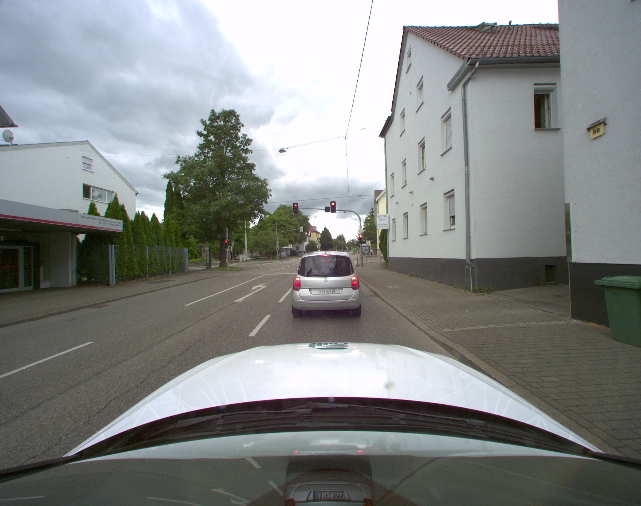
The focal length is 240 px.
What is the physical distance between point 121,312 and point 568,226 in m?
11.1

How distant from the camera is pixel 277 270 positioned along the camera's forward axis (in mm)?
21914

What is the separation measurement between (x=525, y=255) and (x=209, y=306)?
993cm

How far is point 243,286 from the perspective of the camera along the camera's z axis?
11.5m

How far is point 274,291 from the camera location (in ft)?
32.0

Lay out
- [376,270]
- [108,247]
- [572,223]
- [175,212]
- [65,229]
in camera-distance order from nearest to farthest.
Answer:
[572,223], [65,229], [108,247], [376,270], [175,212]

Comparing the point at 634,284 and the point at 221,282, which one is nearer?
the point at 634,284

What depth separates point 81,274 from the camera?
13135mm

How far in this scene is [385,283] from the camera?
34.3 feet

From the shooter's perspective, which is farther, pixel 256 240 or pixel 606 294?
pixel 256 240

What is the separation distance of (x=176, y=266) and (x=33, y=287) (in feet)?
24.6

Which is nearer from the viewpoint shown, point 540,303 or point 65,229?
point 540,303

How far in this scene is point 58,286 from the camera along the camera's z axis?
40.7 ft

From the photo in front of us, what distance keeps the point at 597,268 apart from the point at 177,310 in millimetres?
9361

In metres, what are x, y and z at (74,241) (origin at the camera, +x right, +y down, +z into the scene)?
(-13.17, -0.52, 12.60)

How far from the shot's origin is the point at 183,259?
1978 cm

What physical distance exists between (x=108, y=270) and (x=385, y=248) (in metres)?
16.7

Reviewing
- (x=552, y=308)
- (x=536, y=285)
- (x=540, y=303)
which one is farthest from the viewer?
(x=536, y=285)

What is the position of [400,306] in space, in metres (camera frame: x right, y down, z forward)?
(1.99, 1.43, 6.35)

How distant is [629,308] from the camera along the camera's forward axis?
10.7 feet

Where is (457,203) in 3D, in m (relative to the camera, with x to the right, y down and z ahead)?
(4.64, -1.66, 8.41)

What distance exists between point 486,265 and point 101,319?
36.4ft

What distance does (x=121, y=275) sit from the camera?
13130mm
